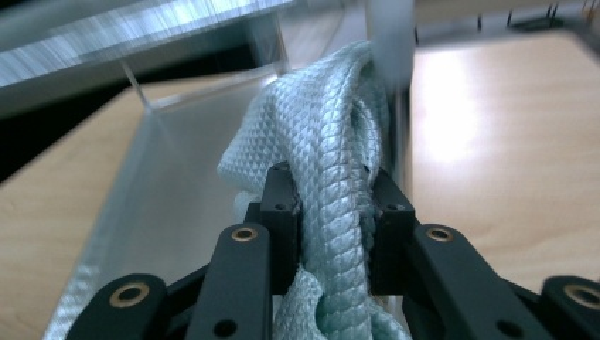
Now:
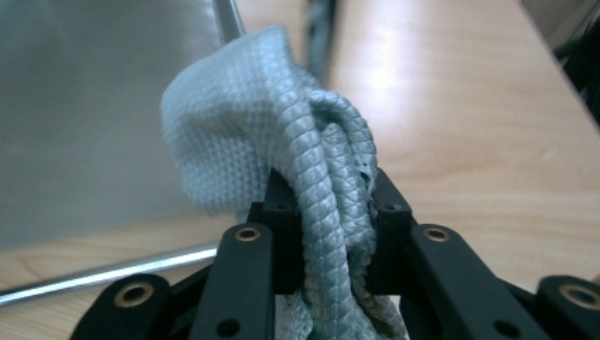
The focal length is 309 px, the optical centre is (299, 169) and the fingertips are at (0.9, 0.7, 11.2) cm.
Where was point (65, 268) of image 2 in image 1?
out of view
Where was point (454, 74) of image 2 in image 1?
[527, 133]
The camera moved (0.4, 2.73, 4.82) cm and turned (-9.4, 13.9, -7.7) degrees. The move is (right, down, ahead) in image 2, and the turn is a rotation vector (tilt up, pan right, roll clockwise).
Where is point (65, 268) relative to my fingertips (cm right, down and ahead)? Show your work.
Match in image 1: out of view, so can't triangulate
Depth: about 15.6 cm
Right of the camera = (x - centre x) * depth / focal length = (65 - 299) * 15.6 / 309 = -11.8 cm
Down from the camera = (y - centre y) * depth / focal length = (268 - 169) * 15.6 / 309 = 5.0 cm
From the fingertips = (right, down, depth) - fingertips = (-11.8, 5.0, 15.6) - (0.9, 0.7, 11.2) = (-12.7, 4.3, 4.4) cm
Is that point where the fingertips would close? no
